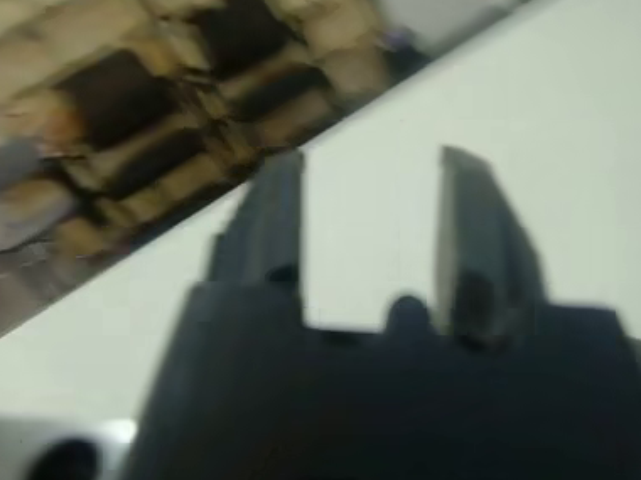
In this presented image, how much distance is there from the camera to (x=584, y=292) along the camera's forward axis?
0.910 feet

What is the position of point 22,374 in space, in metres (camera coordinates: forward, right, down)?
(0.538, -0.295, 0.133)

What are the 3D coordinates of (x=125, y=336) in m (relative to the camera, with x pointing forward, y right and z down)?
(0.501, -0.183, 0.090)

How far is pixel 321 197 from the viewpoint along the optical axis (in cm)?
53.4

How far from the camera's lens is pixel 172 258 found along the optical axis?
0.588 metres

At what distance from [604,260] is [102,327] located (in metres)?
0.467

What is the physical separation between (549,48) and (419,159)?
237 millimetres

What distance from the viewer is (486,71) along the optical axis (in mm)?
592

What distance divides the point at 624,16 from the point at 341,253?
1.451 ft

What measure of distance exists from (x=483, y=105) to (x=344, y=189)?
0.589 ft

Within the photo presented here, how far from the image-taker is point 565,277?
0.959ft

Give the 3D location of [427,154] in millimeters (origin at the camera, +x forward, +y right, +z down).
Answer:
(496, 109, -88)

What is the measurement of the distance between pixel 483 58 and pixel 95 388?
573 millimetres

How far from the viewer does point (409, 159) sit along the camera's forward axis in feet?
1.658

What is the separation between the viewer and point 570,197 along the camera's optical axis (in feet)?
1.128

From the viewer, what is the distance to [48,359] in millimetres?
537

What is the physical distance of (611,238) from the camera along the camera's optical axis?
29.8 cm
